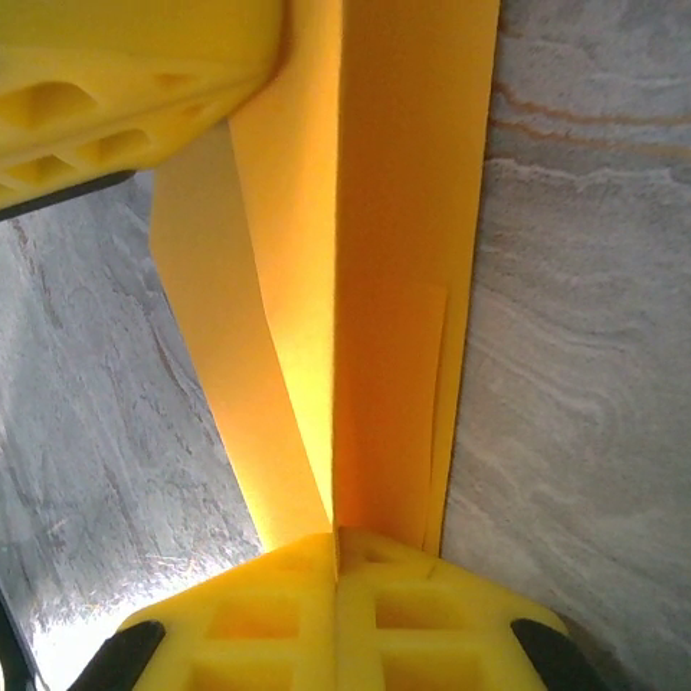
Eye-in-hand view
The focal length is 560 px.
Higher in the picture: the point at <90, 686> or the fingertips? In the picture, the fingertips appear higher than the point at <90, 686>.
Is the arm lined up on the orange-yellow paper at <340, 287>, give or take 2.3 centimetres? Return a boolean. False
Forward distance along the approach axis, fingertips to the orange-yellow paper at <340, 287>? 0.007 metres along the approach axis.
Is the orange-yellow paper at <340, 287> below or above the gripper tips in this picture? In the picture, the orange-yellow paper at <340, 287> is above the gripper tips.
